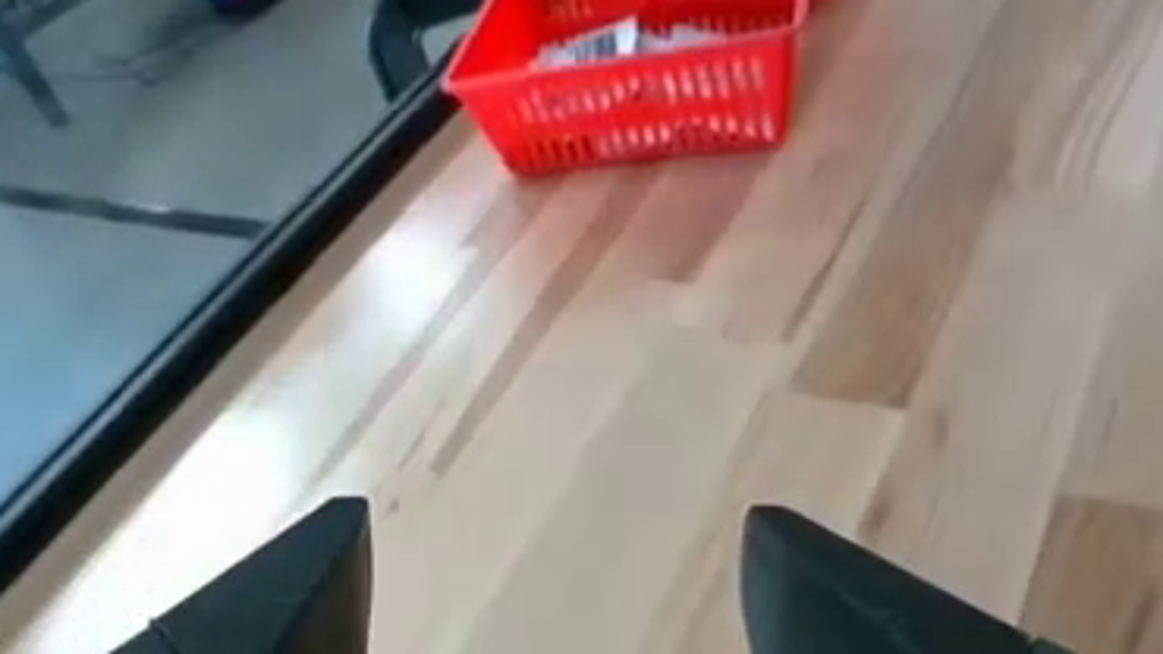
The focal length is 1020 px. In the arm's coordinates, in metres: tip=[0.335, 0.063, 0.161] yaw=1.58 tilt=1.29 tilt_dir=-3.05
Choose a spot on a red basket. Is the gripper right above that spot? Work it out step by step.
Red basket: at (696, 102)
Going straight down, the gripper lands: below the image
Offset right in the image ≈ 0.054 m
Offset up in the image ≈ 0.330 m
Image right, in the arm's axes = (cos(yaw), sin(yaw)) = (cos(1.58), sin(1.58)) = (-0.009, 1.000)
Image up, in the arm's axes = (-sin(yaw), cos(yaw)) = (-1.000, -0.009)
Move = offset right × image right + offset up × image up = 0.054 × (-0.009, 1.000) + 0.330 × (-1.000, -0.009) = (-0.330, 0.051) m
New position = tip + move = (0.335, 0.063) + (-0.330, 0.051) = (0.005, 0.114) m
Length of the move = √((-0.330)² + 0.051²) = 0.334 m
Lined up (within 0.02 m)? 0.334 ≥ 0.02, so no
